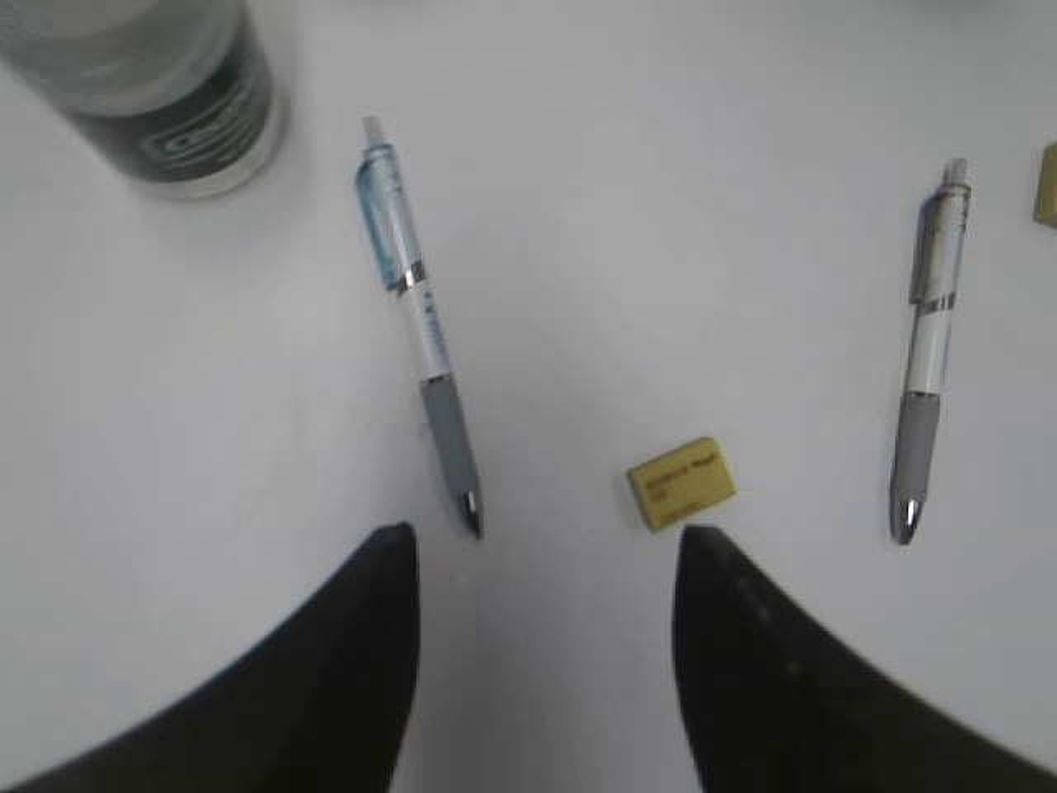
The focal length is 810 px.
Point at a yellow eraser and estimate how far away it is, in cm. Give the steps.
Pixel: (687, 479)
Endpoints: (637, 502), (723, 464)
Apparent size = √((723 − 637)² + (502 − 464)²) = 94 px
Physical size ≈ 3.3 cm
Depth = focal length × physical size / apparent size = 810 × 3.3 / 94 = 28.4 cm
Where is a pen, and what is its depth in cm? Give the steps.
Pixel: (380, 189)
Endpoints: (363, 124), (472, 532)
Apparent size = √((472 − 363)² + (532 − 124)²) = 422 px
Physical size ≈ 14.4 cm
Depth = focal length × physical size / apparent size = 810 × 14.4 / 422 = 27.6 cm
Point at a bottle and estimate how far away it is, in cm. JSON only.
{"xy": [162, 81], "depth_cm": 19.9}
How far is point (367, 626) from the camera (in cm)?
9.1
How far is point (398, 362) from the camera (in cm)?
27.5
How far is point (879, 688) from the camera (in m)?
0.077
